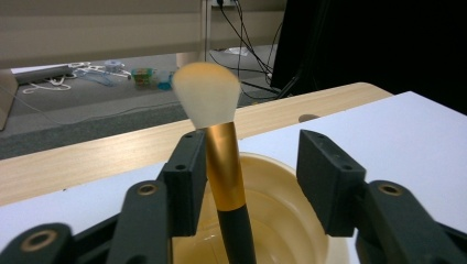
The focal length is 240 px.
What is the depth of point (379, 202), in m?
0.06
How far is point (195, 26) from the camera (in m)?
1.30
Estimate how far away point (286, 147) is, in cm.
31.0
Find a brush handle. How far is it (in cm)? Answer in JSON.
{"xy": [234, 219], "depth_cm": 10.5}
